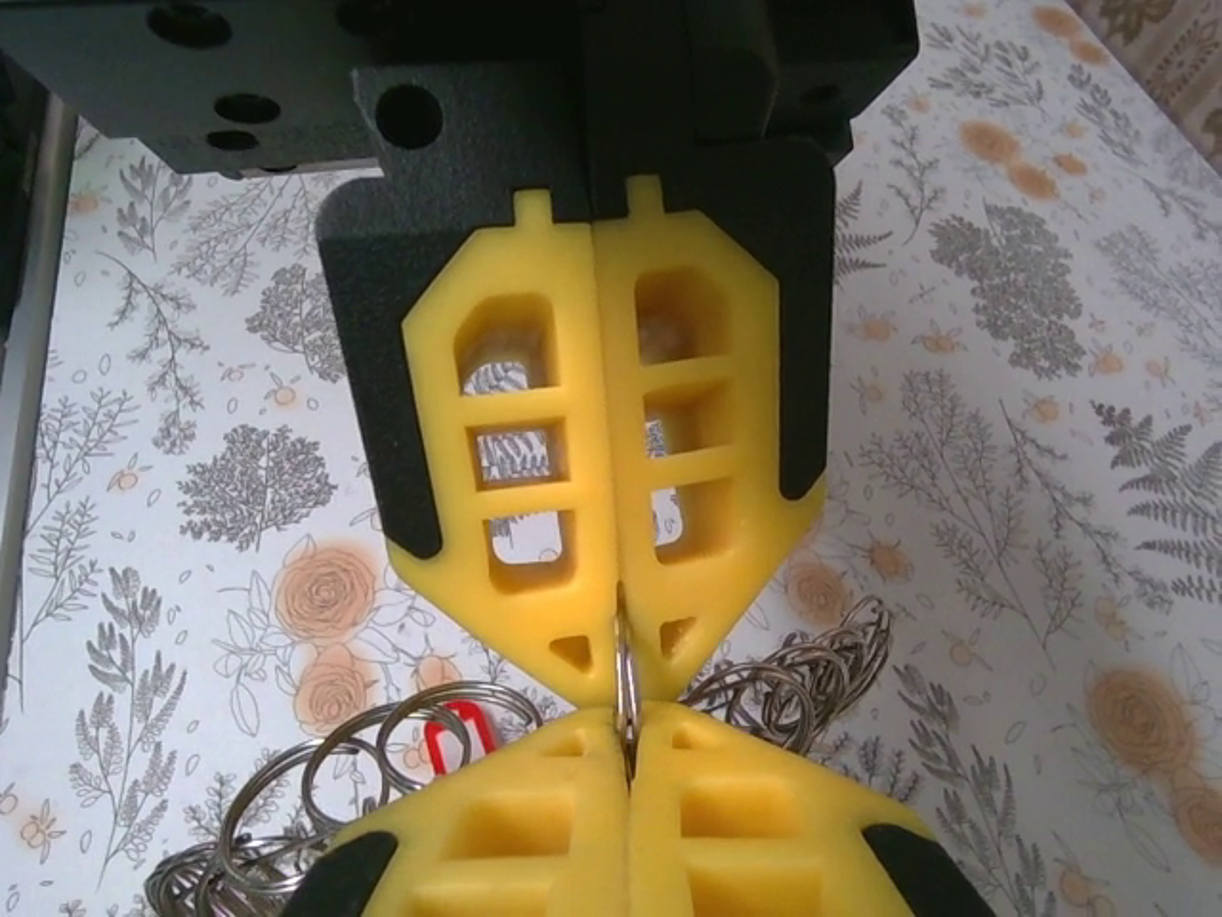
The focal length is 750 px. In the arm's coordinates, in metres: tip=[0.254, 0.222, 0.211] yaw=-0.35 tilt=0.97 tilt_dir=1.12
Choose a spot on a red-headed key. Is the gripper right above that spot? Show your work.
Red-headed key: pixel (449, 742)
Going straight down, the gripper lands at: (546, 835)
Offset right in the image: about -0.037 m
Offset up in the image: about 0.031 m
Image right, in the arm's axes = (cos(yaw), sin(yaw)) = (cos(-0.35), sin(-0.35)) = (0.939, -0.343)
Image up, in the arm's axes = (-sin(yaw), cos(yaw)) = (0.343, 0.939)
Move = offset right * image right + offset up * image up = -0.037 * (0.939, -0.343) + 0.031 * (0.343, 0.939) = (-0.024, 0.042) m
New position = tip + move = (0.254, 0.222) + (-0.024, 0.042) = (0.230, 0.264) m
Distance to move = sqrt((-0.024)^2 + 0.042^2) = 0.048 m
Lined up (within 0.02 m)? 0.048 >= 0.02, so no
